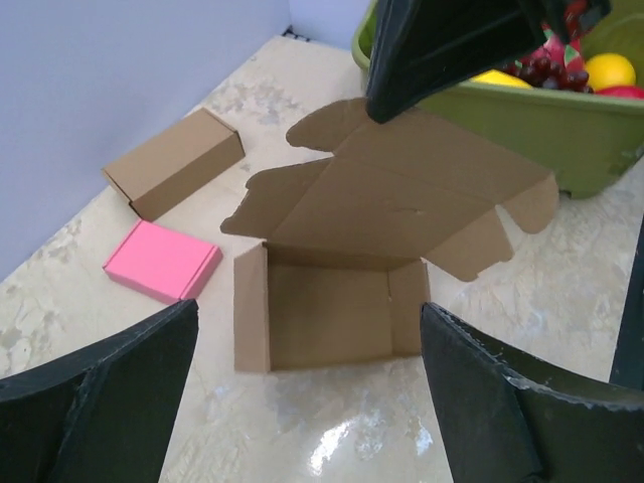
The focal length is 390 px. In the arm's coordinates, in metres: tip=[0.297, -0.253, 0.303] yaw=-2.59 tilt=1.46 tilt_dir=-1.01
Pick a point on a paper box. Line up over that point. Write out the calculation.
Paper box: pixel (410, 188)
Where the gripper would land: (353, 438)
Error right in the image ~ 0.056 m
Error up in the image ~ 0.114 m
Image right, in the arm's axes = (cos(yaw), sin(yaw)) = (cos(-2.59), sin(-2.59)) = (-0.852, -0.524)
Image up, in the arm's axes = (-sin(yaw), cos(yaw)) = (0.524, -0.852)
Move = error right * image right + error up * image up = 0.056 * (-0.852, -0.524) + 0.114 * (0.524, -0.852) = (0.012, -0.126) m
Goal = tip + move = (0.297, -0.253) + (0.012, -0.126) = (0.309, -0.379) m
Distance to move = sqrt(0.012**2 + (-0.126)**2) = 0.127 m
Lined up to begin with (within 0.02 m)? 0.127 >= 0.02, so no
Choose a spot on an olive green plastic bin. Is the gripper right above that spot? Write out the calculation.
Olive green plastic bin: pixel (587, 136)
Where the gripper would land: (353, 438)
Error right in the image ~ 0.273 m
Error up in the image ~ 0.271 m
Image right, in the arm's axes = (cos(yaw), sin(yaw)) = (cos(-2.59), sin(-2.59)) = (-0.852, -0.524)
Image up, in the arm's axes = (-sin(yaw), cos(yaw)) = (0.524, -0.852)
Move = error right * image right + error up * image up = 0.273 * (-0.852, -0.524) + 0.271 * (0.524, -0.852) = (-0.091, -0.374) m
Goal = tip + move = (0.297, -0.253) + (-0.091, -0.374) = (0.206, -0.627) m
Distance to move = sqrt((-0.091)**2 + (-0.374)**2) = 0.385 m
Lined up (within 0.02 m)? 0.385 >= 0.02, so no
